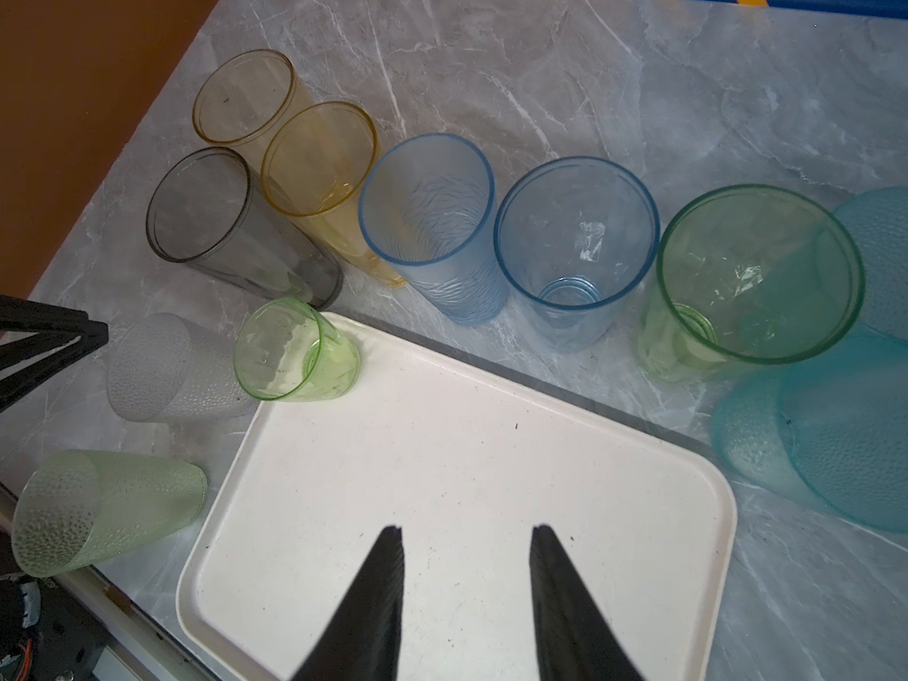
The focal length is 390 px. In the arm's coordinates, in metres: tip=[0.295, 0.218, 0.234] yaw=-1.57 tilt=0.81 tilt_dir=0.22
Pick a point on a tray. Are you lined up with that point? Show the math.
Tray: pixel (449, 454)
Going straight down, the gripper lands at: (532, 487)
Error right in the picture ≈ -0.067 m
Error up in the picture ≈ 0.024 m
Picture right, in the arm's axes = (cos(yaw), sin(yaw)) = (cos(-1.57), sin(-1.57)) = (0.001, -1.000)
Picture up, in the arm's axes = (-sin(yaw), cos(yaw)) = (1.000, 0.001)
Move = error right · picture right + error up · picture up = -0.067 · (0.001, -1.000) + 0.024 · (1.000, 0.001) = (0.024, 0.067) m
Goal = tip + move = (0.295, 0.218) + (0.024, 0.067) = (0.319, 0.285) m
Length of the move = √(0.024² + 0.067²) = 0.071 m
Lined up (within 0.02 m)? 0.071 ≥ 0.02, so no
